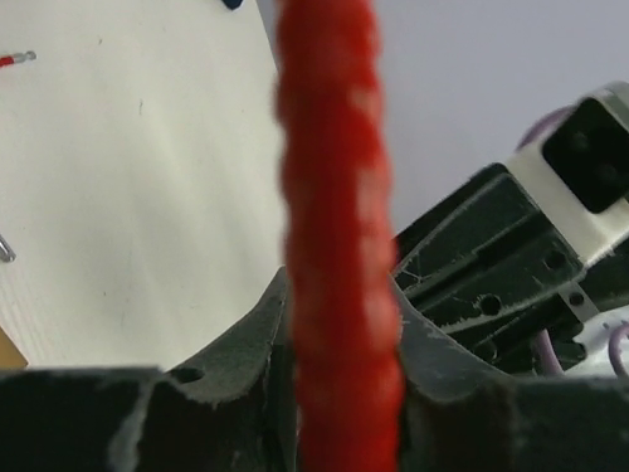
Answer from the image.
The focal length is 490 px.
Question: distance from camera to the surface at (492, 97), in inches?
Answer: About 28.3 in.

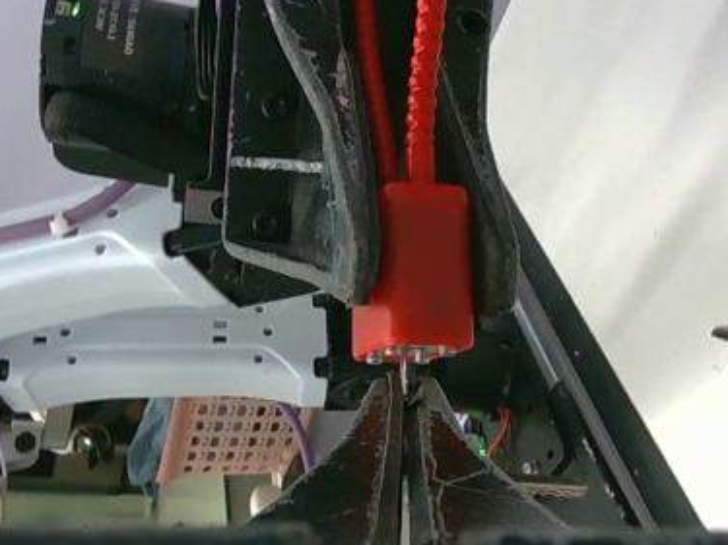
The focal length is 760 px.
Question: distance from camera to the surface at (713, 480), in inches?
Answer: About 14.5 in.

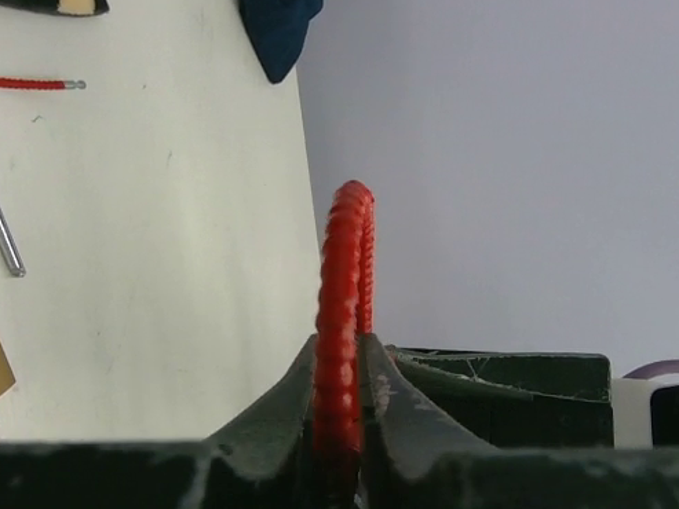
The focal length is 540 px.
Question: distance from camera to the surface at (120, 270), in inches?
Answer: About 14.9 in.

